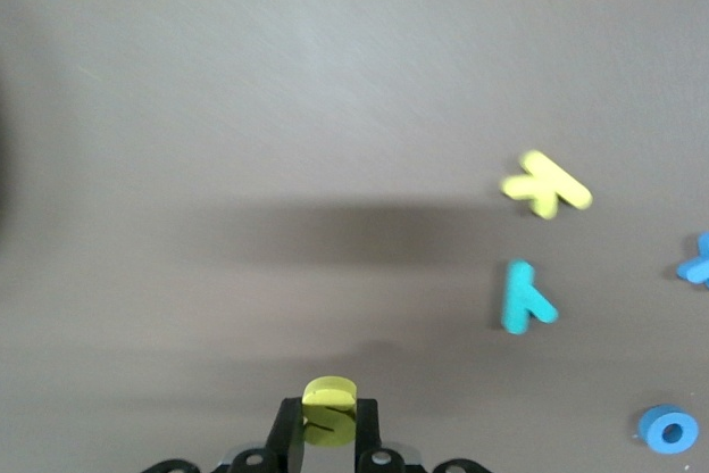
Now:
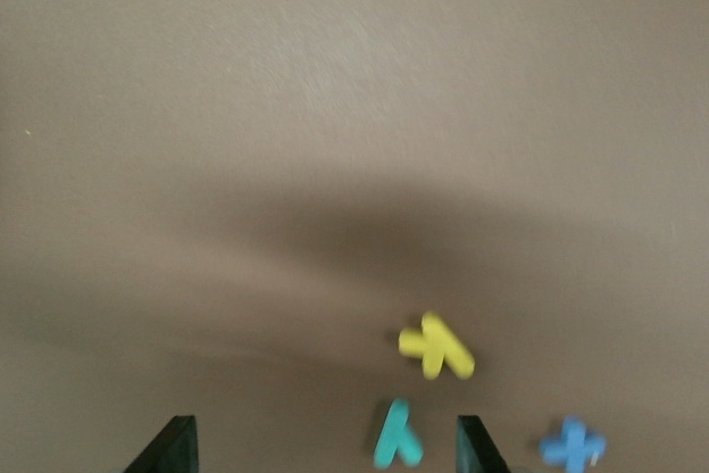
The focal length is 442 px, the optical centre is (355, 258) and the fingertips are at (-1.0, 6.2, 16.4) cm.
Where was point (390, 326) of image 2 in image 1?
[488, 176]
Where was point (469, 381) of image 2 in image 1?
[587, 215]
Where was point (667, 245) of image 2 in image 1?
out of view
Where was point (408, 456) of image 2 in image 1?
[542, 312]
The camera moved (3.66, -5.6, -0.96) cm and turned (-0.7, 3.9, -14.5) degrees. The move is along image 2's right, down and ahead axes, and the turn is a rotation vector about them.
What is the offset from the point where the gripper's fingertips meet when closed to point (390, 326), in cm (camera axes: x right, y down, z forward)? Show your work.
Same point in image 1: (488, 176)
Lens distortion: small
Without the rotation = (488, 176) rotated by (0.7, -3.9, 14.5) degrees = (473, 204)
Shift in y = 204 − 326 = -122 px
Pixels from centre = 204 − 258 = -54 px
Depth = (focal length × move down − pixels from centre × move ahead) / shift = (442 × (-5.6) − (-54) × (-0.96)) / (-122) = (-2475.2 − 51.84) / (-122) = -2527.04 / (-122) = 20.7 cm
Right of the camera = (x − centre x) × depth / focal length = (390 − 355) × 20.7 / 442 = 1.6 cm
Down from the camera = (y − centre y) × depth / focal length = (326 − 258) × 20.7 / 442 = 3.2 cm
From the fingertips = (right, down, depth) − fingertips = (1.6, 3.2, 20.7) − (-1.0, 6.2, 16.4) = (2.6, -3.0, 4.3) cm
Between the fingers? no
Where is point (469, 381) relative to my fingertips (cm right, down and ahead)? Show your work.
Same point in image 1: (587, 215)
Lens distortion: small
Without the rotation = (587, 215) rotated by (0.7, -3.9, 14.5) degrees = (554, 265)
Shift in y = 265 − 381 = -116 px
Pixels from centre = 265 − 258 = 7 px
Depth = (focal length × move down − pixels from centre × move ahead) / shift = (442 × (-5.6) − 7 × (-0.96)) / (-116) = (-2475.2 − (-6.72)) / (-116) = -2468.48 / (-116) = 21.3 cm
Right of the camera = (x − centre x) × depth / focal length = (469 − 355) × 21.3 / 442 = 5.5 cm
Down from the camera = (y − centre y) × depth / focal length = (381 − 258) × 21.3 / 442 = 5.9 cm
From the fingertips = (right, down, depth) − fingertips = (5.5, 5.9, 21.3) − (-1.0, 6.2, 16.4) = (6.5, -0.3, 4.9) cm
Between the fingers? no
